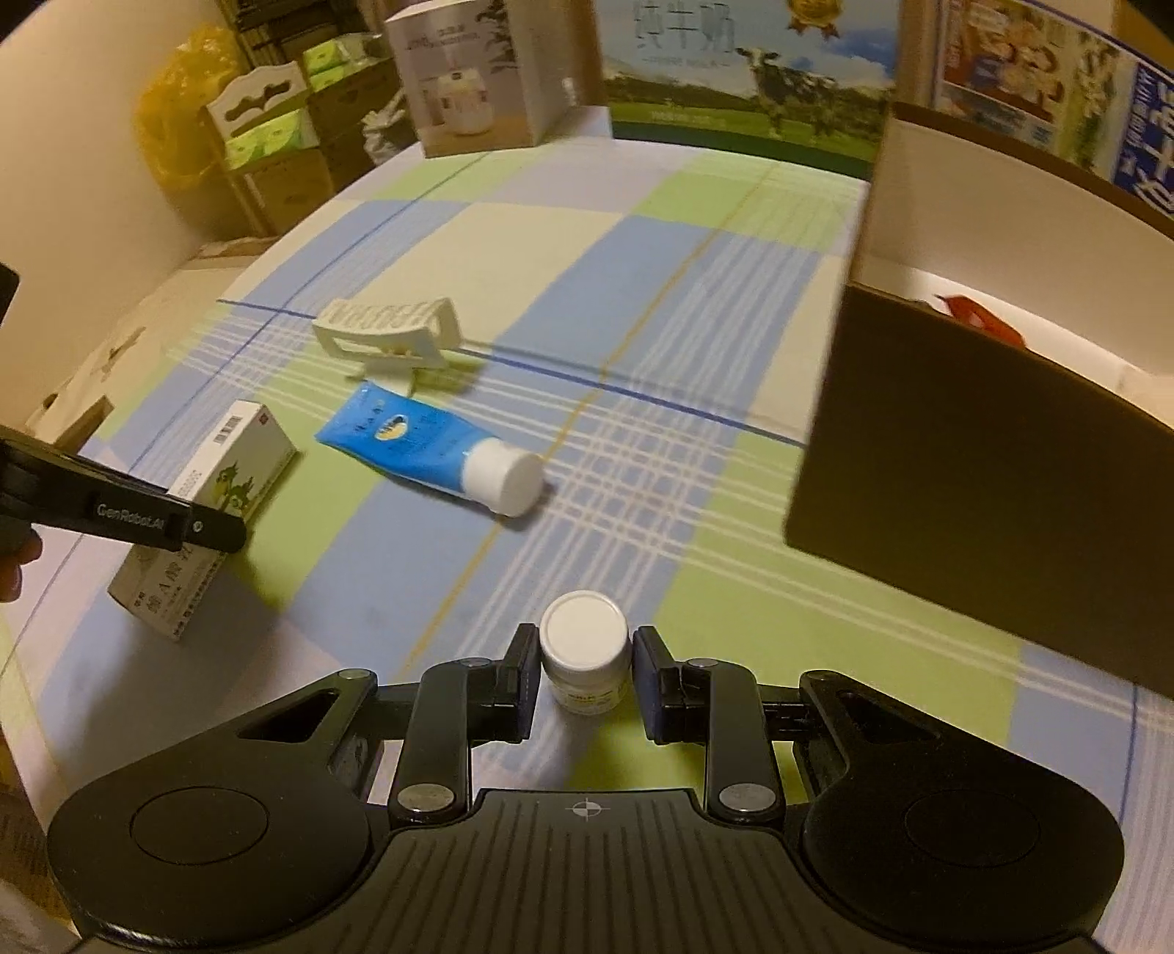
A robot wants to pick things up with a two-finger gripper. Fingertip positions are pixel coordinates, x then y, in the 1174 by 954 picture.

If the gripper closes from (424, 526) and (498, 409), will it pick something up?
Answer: Yes

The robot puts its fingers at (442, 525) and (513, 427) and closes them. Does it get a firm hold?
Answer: Yes

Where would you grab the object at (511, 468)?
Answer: [[412, 508], [495, 420]]

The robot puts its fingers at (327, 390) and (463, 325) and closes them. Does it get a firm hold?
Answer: Yes

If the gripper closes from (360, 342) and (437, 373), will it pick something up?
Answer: No

